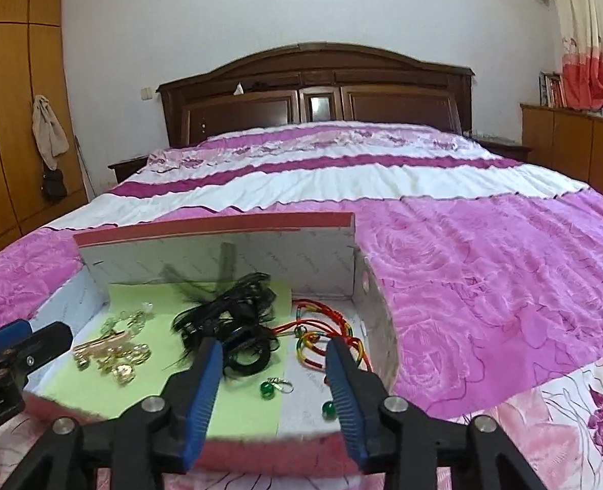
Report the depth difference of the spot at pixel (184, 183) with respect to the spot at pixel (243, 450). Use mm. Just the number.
785
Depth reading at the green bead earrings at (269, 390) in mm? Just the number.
184
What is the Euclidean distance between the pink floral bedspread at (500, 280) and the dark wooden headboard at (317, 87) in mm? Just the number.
1774
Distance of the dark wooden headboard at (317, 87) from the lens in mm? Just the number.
1732
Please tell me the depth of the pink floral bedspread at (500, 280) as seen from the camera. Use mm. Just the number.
262
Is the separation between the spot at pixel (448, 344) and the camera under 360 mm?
Yes.
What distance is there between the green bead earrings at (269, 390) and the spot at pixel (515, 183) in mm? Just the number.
728
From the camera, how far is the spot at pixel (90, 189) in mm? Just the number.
2066
